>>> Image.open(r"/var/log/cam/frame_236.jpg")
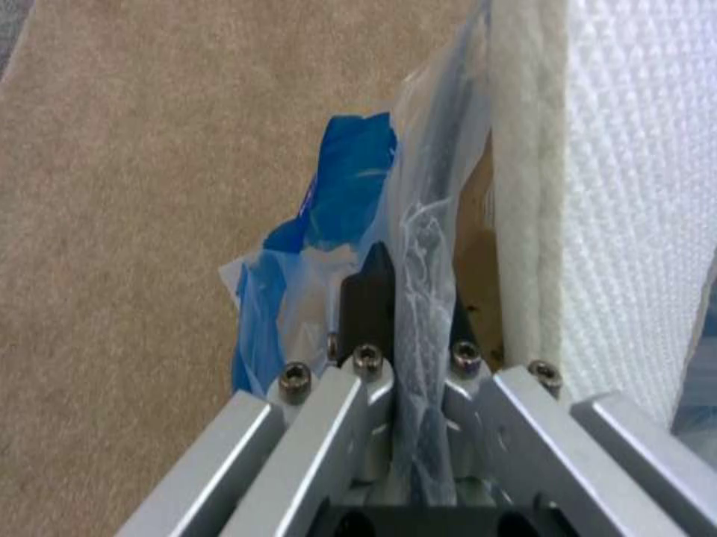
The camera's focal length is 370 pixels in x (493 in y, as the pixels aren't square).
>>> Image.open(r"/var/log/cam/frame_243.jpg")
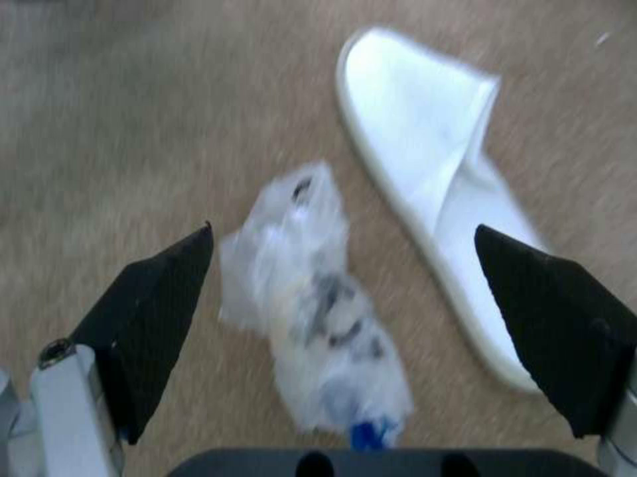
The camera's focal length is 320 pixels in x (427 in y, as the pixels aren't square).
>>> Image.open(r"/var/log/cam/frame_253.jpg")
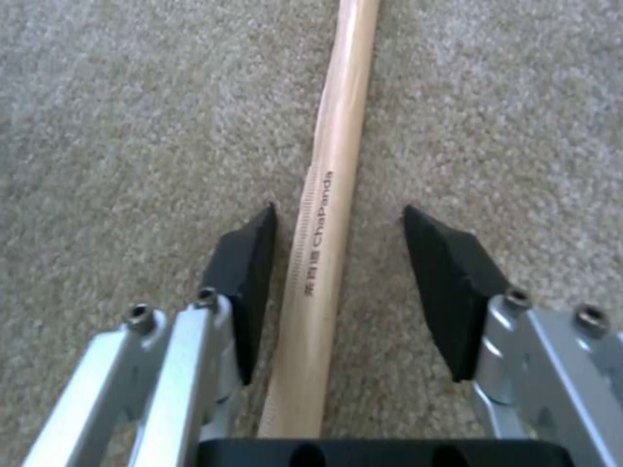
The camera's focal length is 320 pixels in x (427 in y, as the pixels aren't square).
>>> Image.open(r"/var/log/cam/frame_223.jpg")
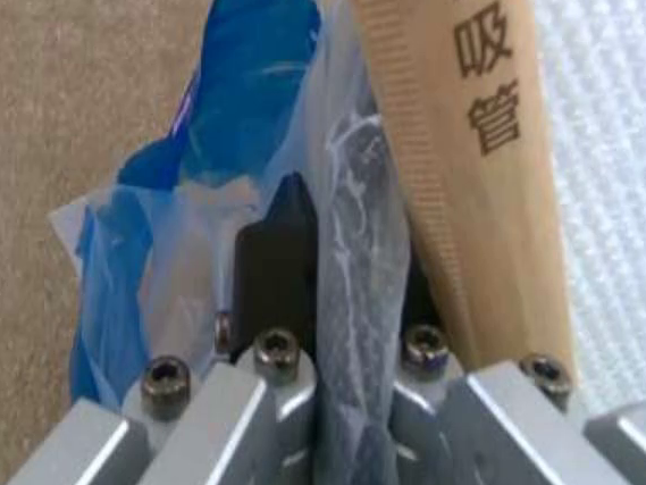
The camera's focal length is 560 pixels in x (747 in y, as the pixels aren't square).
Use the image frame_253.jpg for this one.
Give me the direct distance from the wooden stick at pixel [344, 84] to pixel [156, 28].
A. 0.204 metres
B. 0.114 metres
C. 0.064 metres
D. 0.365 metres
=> B
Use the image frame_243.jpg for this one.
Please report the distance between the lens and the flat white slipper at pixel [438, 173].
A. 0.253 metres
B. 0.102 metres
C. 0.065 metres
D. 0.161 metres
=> A
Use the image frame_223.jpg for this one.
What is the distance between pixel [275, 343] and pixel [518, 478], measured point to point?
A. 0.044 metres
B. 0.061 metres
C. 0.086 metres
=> A
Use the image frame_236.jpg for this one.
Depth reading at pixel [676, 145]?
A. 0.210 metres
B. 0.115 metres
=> B
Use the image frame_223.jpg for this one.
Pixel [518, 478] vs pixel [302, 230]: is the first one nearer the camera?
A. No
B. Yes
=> B
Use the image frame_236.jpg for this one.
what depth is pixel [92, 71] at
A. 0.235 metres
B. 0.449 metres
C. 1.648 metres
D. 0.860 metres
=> B
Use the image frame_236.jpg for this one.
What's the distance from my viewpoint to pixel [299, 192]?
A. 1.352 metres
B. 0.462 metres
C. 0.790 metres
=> B
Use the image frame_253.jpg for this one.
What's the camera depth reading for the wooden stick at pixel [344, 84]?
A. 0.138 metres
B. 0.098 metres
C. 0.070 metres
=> A
